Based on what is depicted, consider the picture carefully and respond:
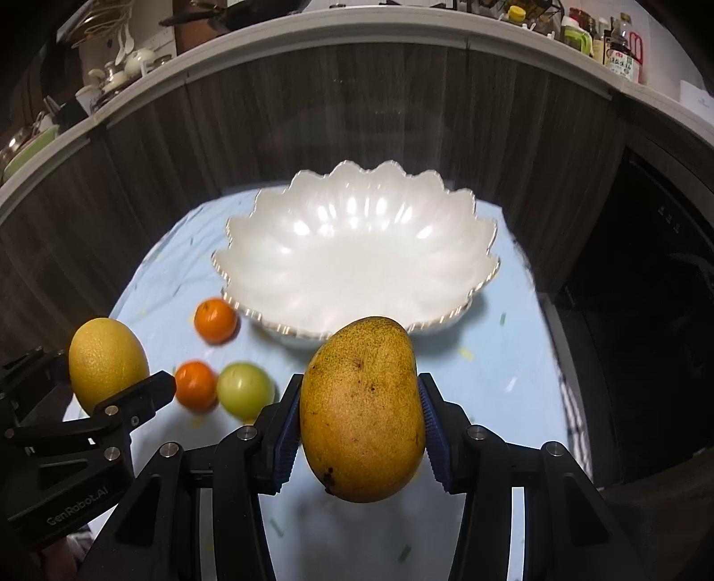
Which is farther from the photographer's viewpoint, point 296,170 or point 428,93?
point 296,170

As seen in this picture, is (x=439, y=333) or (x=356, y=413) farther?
(x=439, y=333)

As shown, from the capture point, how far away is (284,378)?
23.2 centimetres

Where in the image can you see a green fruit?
(244,389)

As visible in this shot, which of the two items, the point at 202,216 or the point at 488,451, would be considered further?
the point at 202,216

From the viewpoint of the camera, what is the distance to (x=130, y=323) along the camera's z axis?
273 millimetres

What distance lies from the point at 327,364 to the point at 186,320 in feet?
0.853

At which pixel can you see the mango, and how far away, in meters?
(362, 409), 0.087 meters

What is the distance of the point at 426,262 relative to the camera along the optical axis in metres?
0.304

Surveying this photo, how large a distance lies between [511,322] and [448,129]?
433mm

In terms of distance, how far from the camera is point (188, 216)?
1.383 ft

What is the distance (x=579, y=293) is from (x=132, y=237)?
1.405m

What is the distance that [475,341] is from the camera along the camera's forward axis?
0.788ft

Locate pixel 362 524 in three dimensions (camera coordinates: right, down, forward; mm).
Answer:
(1, 153, 151)

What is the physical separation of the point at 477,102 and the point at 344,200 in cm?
36.1

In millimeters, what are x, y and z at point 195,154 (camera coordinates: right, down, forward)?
(-416, -387, 523)

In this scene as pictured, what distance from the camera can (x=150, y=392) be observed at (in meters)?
0.103

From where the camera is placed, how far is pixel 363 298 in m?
0.277

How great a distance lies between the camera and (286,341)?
0.203 m
